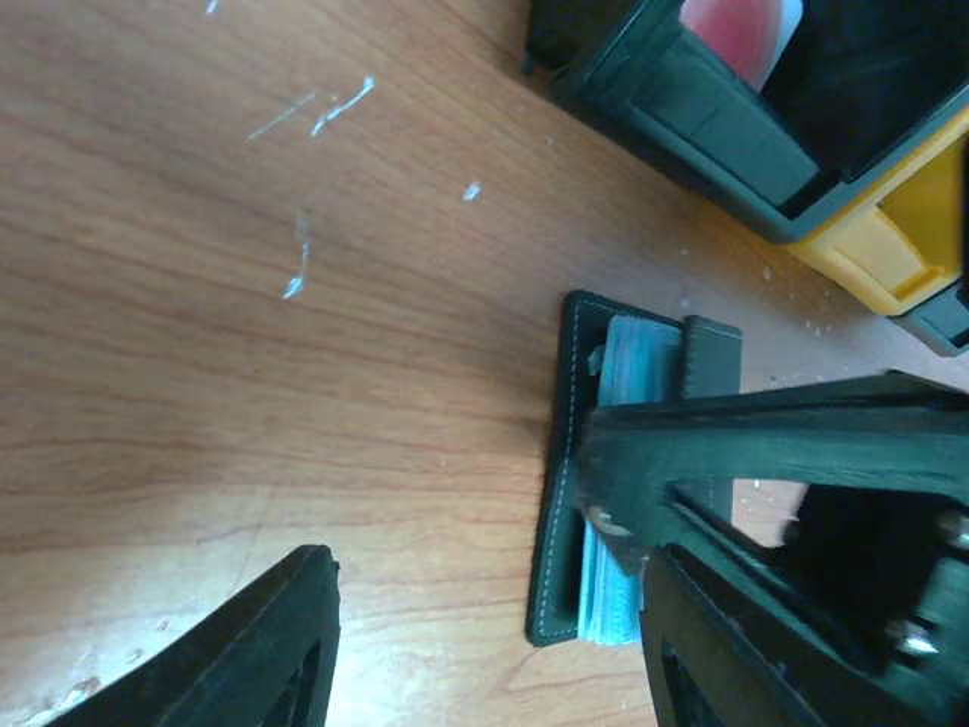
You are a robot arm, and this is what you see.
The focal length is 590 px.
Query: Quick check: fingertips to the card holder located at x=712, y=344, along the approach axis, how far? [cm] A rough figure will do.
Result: 9 cm
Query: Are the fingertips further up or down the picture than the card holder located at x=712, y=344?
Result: down
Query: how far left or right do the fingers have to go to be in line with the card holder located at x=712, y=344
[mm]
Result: right 65 mm
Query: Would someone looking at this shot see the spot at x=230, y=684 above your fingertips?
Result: no
